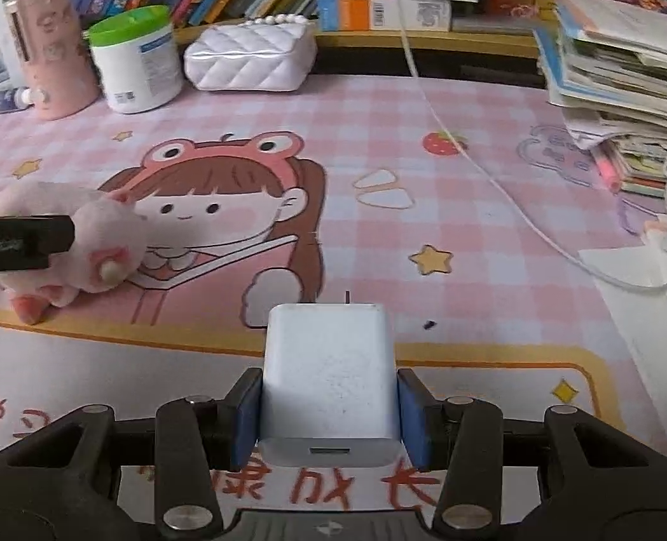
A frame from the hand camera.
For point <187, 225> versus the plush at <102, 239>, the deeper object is point <187, 225>.
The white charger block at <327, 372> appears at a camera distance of 13 cm.
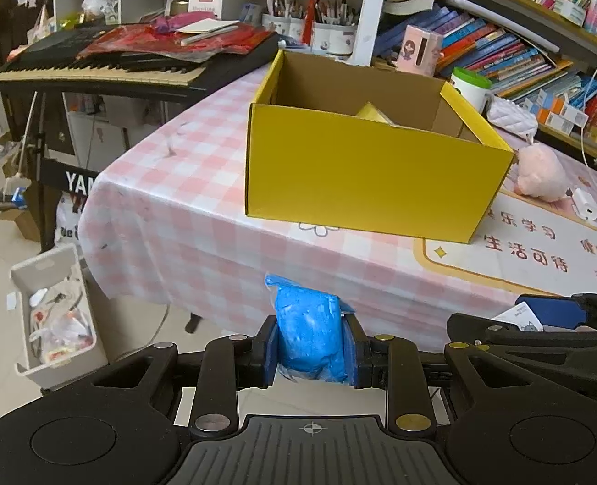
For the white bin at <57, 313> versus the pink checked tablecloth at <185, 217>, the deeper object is the white bin.
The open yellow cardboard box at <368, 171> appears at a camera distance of 29 cm.
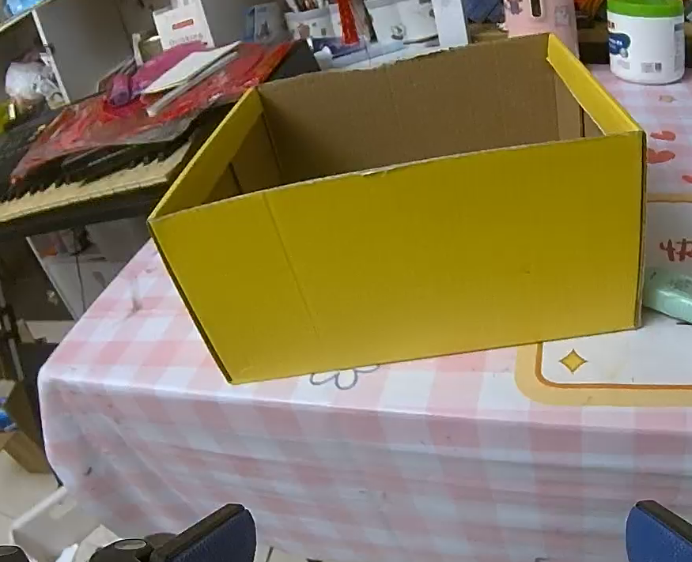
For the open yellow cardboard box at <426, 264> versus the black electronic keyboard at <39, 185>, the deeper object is the black electronic keyboard.
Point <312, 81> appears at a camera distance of 45 cm.
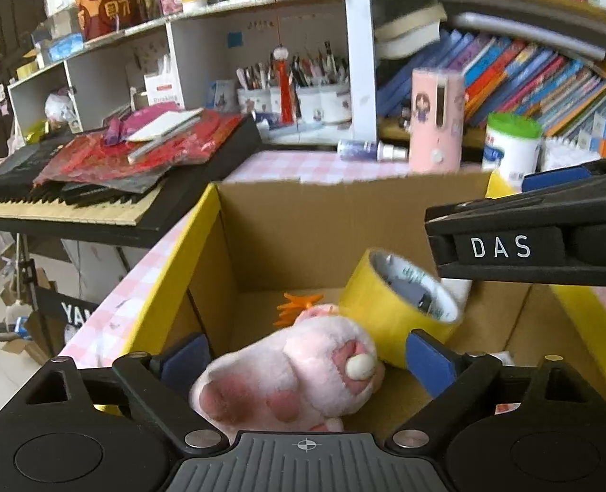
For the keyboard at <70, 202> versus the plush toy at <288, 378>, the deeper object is the keyboard.
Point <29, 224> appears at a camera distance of 56 cm.
